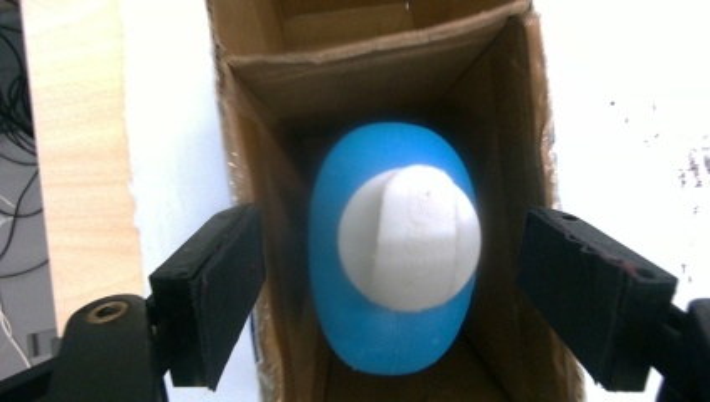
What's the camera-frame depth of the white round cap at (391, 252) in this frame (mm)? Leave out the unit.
99
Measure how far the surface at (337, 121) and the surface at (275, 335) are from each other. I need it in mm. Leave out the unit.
134
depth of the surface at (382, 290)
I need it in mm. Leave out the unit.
102
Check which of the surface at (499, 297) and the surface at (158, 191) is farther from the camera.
surface at (158, 191)
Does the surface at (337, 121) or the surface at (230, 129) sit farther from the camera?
surface at (337, 121)
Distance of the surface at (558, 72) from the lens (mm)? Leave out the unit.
275
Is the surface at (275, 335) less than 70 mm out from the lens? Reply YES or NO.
NO.
